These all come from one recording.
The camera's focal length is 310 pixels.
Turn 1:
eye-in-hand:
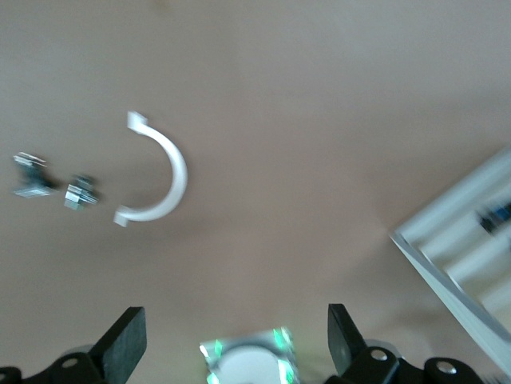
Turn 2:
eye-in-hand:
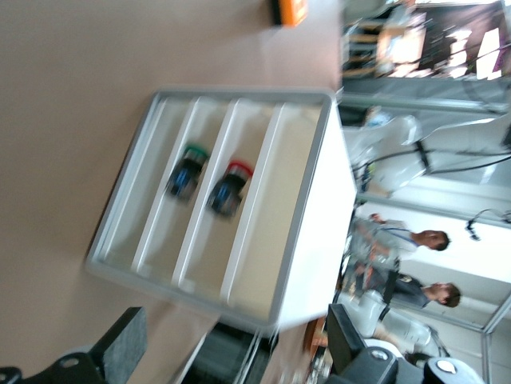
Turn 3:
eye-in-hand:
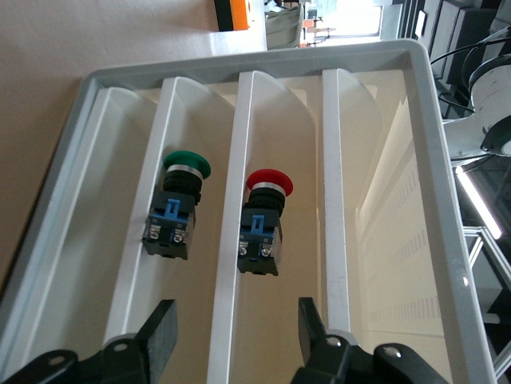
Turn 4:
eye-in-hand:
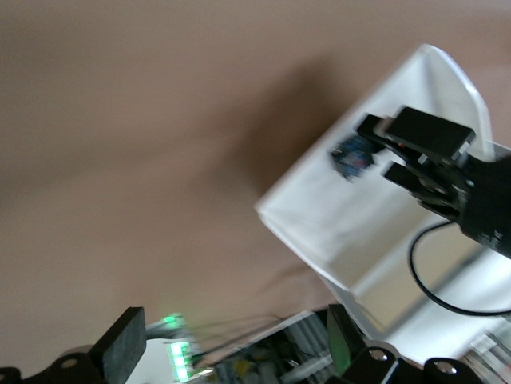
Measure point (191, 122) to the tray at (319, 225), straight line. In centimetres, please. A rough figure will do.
23 cm
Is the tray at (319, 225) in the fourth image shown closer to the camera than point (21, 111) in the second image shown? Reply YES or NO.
NO
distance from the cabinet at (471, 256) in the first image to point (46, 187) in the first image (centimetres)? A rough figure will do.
68 cm
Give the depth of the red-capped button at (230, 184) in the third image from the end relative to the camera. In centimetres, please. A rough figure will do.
41 cm
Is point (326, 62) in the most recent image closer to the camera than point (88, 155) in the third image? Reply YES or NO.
NO
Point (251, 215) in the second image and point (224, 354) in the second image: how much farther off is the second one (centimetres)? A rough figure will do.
42 cm
